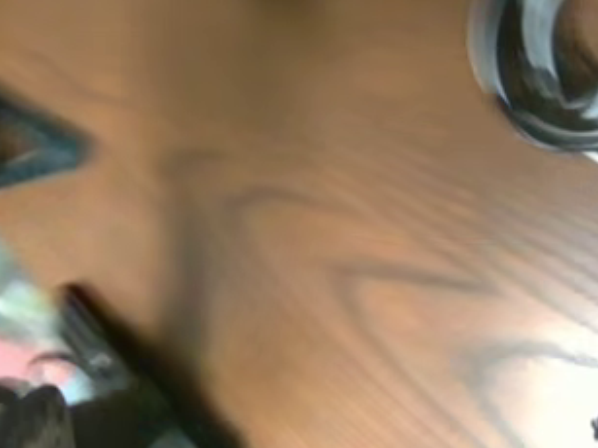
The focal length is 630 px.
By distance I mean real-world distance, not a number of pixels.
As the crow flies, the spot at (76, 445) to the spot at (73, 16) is 42.0 cm.
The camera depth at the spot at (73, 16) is 64.6 cm.
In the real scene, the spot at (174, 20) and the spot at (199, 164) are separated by 12.0 cm, point to point.
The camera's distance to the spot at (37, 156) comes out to 31.3 cm.
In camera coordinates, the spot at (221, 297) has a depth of 47.0 cm.
